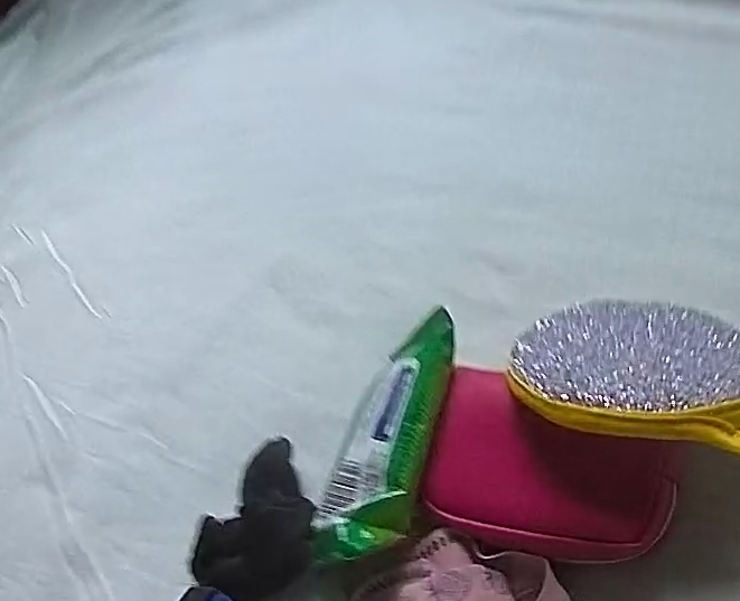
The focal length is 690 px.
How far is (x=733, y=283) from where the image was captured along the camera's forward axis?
10.95 inches

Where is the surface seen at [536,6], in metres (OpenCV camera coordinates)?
(0.104, -0.205, 0.433)

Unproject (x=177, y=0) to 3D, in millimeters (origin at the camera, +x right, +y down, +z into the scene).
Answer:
(-223, -327, 685)

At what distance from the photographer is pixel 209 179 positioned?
0.474 metres

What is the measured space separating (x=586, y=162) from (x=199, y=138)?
297 millimetres

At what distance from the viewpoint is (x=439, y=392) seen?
0.265m

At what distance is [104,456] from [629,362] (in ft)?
0.995

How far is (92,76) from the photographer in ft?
2.225

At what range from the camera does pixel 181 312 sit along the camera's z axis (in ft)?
1.359

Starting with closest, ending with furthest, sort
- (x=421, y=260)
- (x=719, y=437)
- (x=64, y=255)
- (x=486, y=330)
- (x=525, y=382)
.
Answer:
(x=719, y=437) → (x=525, y=382) → (x=486, y=330) → (x=421, y=260) → (x=64, y=255)

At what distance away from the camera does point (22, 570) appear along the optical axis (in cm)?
37.3

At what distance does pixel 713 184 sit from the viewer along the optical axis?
1.012ft

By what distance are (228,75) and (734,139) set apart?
0.393 meters

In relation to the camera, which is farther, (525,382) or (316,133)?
(316,133)

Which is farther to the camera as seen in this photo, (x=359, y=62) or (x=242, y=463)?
(x=359, y=62)

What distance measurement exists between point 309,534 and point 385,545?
0.172ft

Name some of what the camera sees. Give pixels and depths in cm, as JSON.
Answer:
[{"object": "magenta pouch", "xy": [548, 482], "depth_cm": 23.7}, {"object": "glitter sponge", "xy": [643, 365], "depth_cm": 23.1}, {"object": "green wipes pack", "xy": [385, 438], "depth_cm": 26.2}]

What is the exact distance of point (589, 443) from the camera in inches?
9.36
